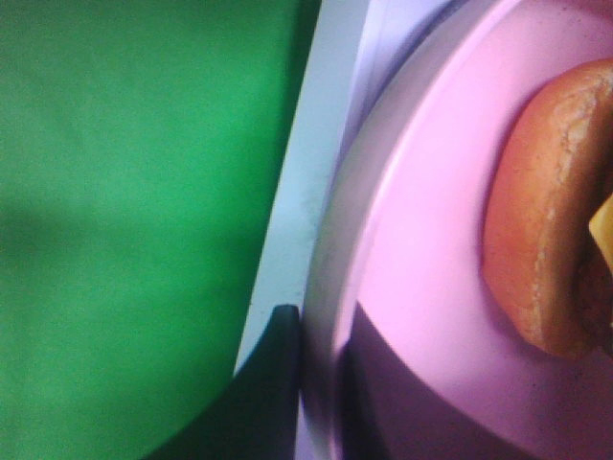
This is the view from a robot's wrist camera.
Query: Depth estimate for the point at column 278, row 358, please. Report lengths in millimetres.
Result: About 88 millimetres.
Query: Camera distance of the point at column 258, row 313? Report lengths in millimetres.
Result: About 166 millimetres.
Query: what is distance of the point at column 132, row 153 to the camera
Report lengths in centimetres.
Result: About 15.9 centimetres.
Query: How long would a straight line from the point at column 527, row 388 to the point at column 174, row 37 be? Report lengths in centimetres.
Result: About 17.0 centimetres.
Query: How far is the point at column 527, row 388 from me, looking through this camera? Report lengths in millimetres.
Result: About 166 millimetres.
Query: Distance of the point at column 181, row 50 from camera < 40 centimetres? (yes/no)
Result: Yes.
